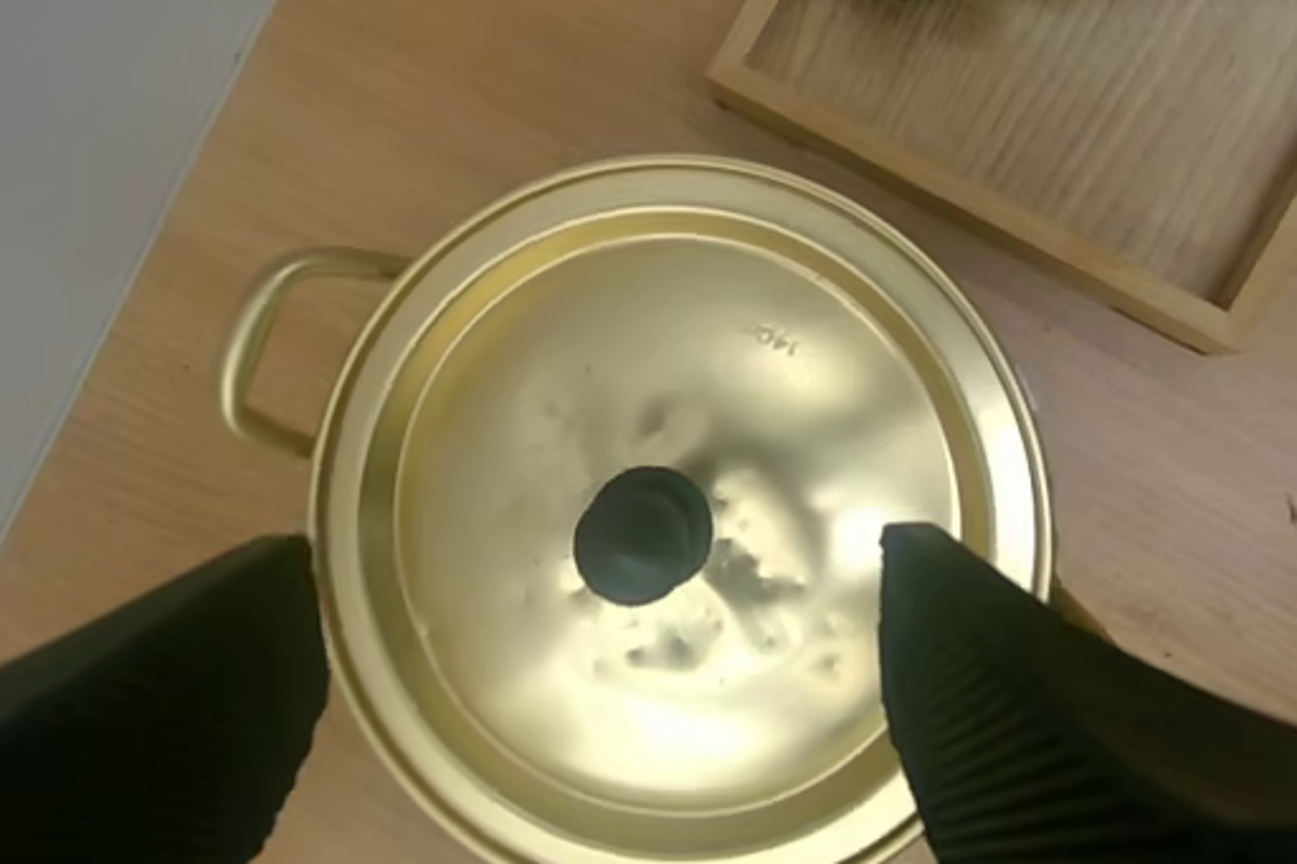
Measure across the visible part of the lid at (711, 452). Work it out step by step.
Physical span ≈ 17.2 cm
Opposite edges: (485, 860), (850, 202)
Apparent span = √((850 − 485)² + (860 − 202)²) = 752 px
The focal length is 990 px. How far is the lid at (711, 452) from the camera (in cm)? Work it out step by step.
Depth = focal length × physical span ÷ apparent span = 990 × 17.2 ÷ 752 = 22.6 cm
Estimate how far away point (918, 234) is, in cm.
28.9
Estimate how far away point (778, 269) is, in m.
0.23
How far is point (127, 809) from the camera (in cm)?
8.2
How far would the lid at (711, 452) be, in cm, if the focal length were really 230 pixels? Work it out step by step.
Depth = focal length × physical span ÷ apparent span = 230 × 17.2 ÷ 752 = 5.3 cm
